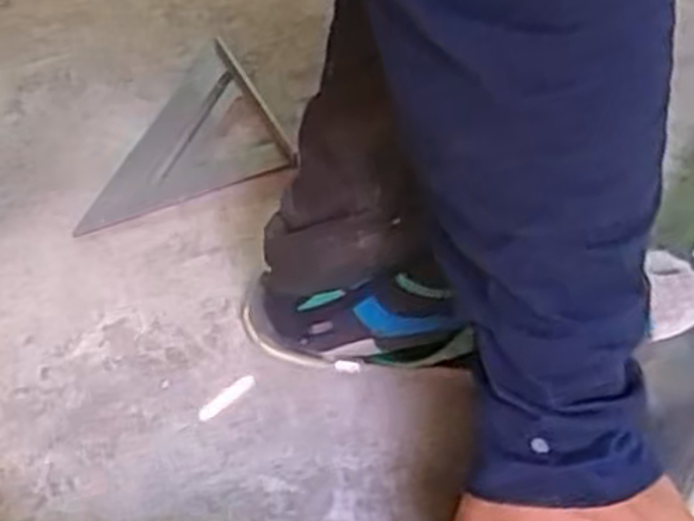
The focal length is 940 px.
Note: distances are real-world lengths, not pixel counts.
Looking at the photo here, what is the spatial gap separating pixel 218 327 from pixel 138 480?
11.8 cm

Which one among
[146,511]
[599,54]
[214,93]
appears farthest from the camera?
[214,93]

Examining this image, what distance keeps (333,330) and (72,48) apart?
416mm

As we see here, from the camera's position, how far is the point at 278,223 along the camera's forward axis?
58.6cm

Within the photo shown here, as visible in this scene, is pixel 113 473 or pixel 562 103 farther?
pixel 113 473

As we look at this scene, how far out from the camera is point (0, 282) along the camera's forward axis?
0.641 meters

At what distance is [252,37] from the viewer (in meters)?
0.846

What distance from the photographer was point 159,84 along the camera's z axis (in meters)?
0.794

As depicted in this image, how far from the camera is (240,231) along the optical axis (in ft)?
2.244

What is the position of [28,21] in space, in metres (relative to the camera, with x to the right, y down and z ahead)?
(-0.302, -0.227, 0.846)

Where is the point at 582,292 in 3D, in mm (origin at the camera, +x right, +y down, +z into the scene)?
(96, 12, 421)

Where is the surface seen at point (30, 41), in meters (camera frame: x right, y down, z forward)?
(-0.294, -0.203, 0.829)

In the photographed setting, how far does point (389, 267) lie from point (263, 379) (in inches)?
4.71

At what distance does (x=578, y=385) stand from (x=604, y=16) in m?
0.165

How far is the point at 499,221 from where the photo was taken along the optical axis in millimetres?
411

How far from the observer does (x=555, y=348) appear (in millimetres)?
426

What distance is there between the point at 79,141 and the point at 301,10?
259 millimetres

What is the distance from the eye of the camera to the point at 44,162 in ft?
2.376

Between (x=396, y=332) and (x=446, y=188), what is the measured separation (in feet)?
0.509

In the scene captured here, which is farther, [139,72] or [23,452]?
[139,72]

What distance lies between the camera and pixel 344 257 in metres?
0.556

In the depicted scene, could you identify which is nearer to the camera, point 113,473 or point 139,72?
point 113,473

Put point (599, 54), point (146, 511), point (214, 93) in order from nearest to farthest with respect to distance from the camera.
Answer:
1. point (599, 54)
2. point (146, 511)
3. point (214, 93)
